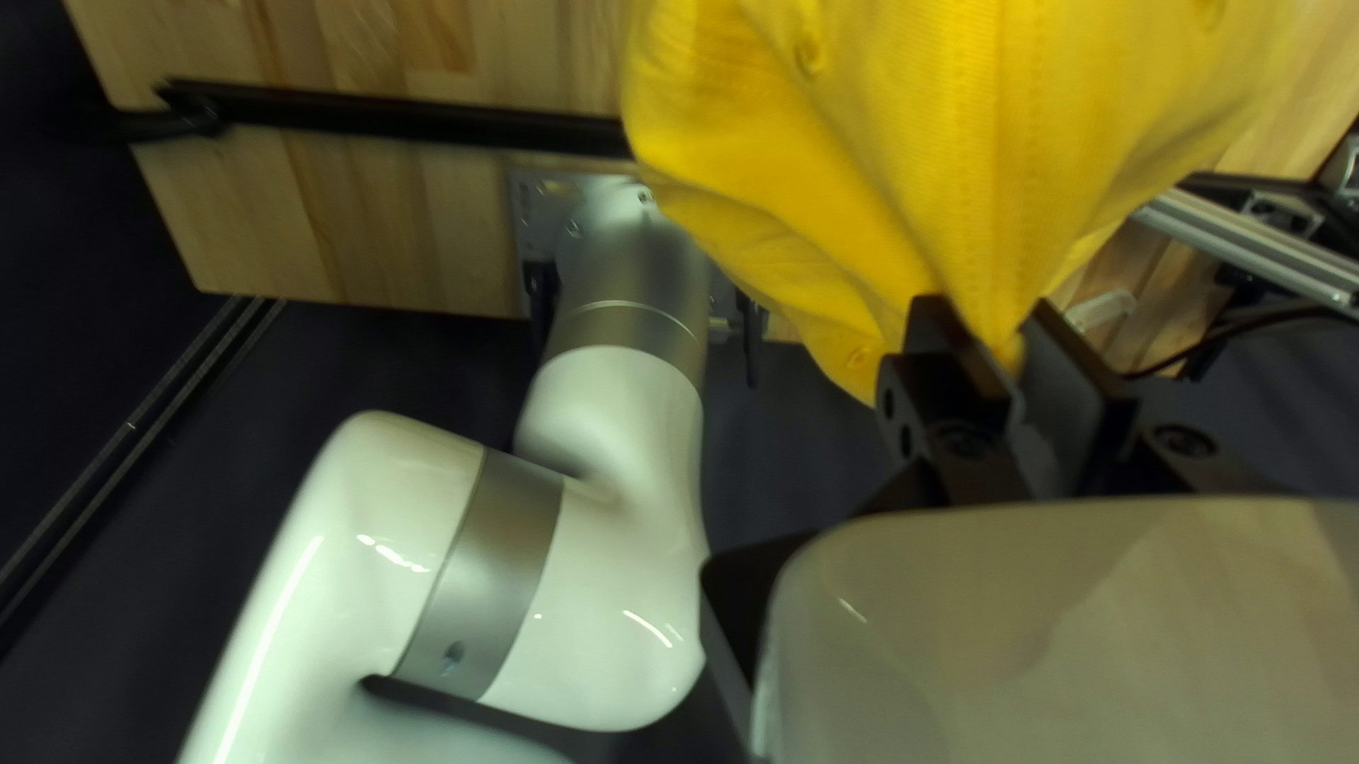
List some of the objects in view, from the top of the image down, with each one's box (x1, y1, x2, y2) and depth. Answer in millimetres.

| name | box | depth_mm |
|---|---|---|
| black metal bar | [157, 79, 633, 159] | 469 |
| black metal bar | [0, 297, 285, 656] | 613 |

